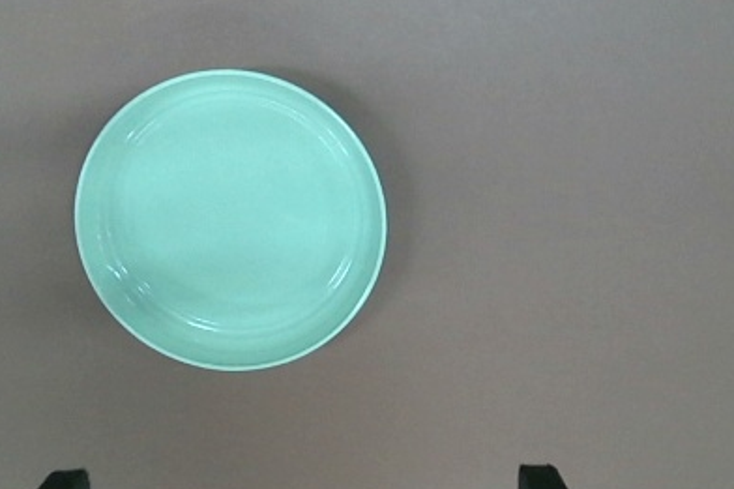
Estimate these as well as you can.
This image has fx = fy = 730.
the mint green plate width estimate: 20 centimeters
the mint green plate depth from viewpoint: 48 centimeters
